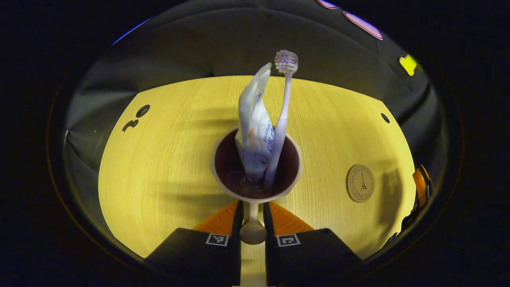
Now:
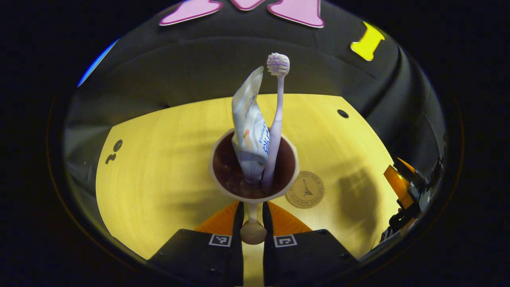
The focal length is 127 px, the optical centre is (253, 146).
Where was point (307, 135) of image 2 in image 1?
[361, 129]
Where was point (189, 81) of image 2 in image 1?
[250, 51]
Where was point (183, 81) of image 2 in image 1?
[243, 51]
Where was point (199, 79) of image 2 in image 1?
[263, 52]
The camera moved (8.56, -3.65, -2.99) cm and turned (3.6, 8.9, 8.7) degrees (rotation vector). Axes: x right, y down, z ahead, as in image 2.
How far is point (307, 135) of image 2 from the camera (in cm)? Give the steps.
In image 1: (361, 129)
Lens distortion: too large to triangulate
Estimated depth ≈ 30.3 cm
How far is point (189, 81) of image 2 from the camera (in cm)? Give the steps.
In image 1: (250, 51)
Lens distortion: too large to triangulate
Estimated depth ≈ 25.3 cm
